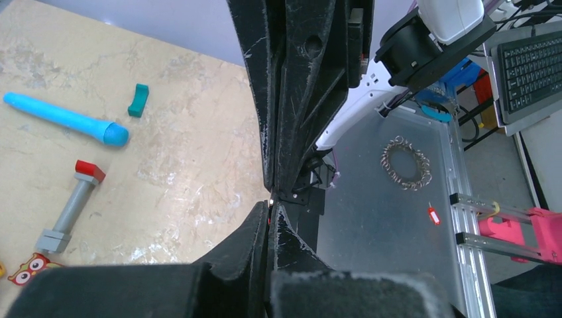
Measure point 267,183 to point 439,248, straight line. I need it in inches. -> 29.1 in
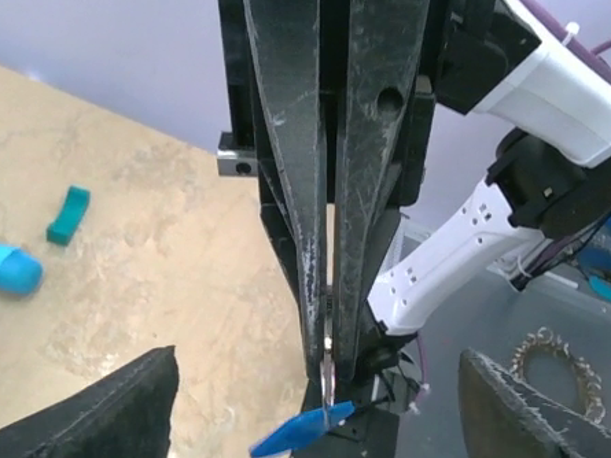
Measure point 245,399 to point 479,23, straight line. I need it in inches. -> 21.1 in
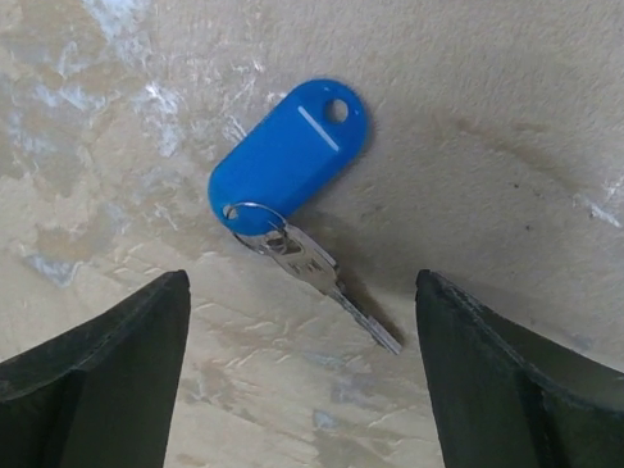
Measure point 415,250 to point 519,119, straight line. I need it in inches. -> 1.7 in
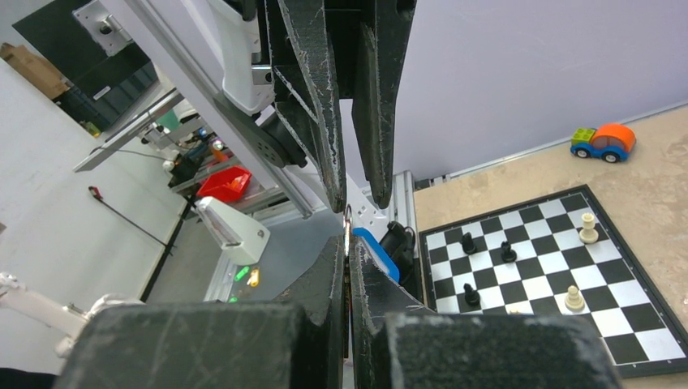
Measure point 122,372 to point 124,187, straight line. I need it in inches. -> 122.8 in
